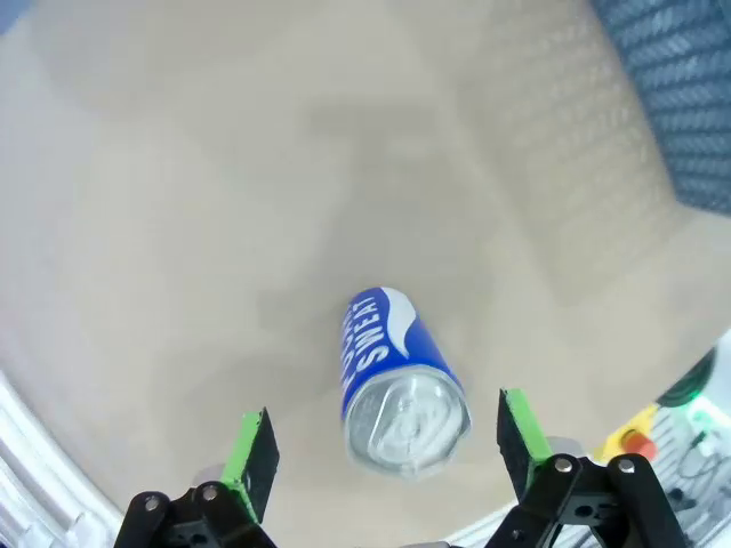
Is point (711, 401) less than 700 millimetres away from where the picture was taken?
yes

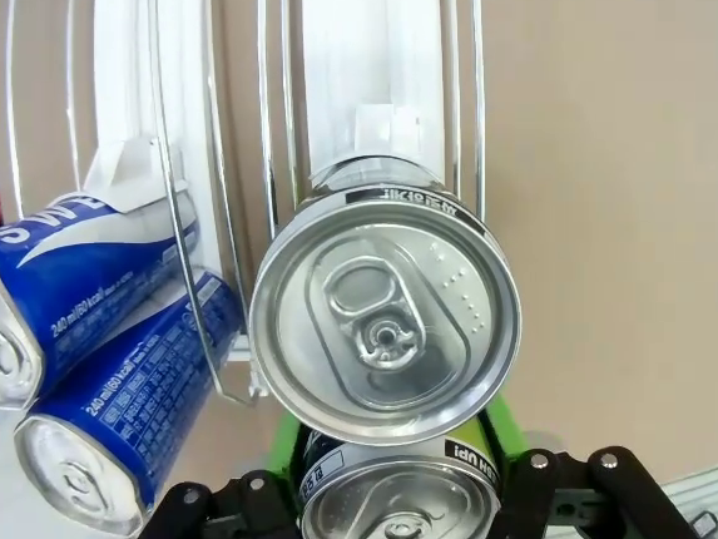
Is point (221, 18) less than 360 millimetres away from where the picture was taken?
yes

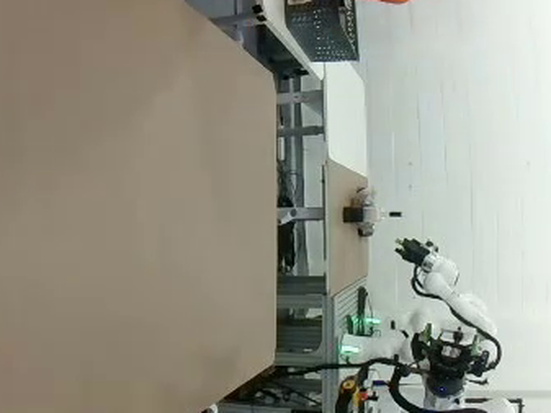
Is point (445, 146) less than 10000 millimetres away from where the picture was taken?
yes

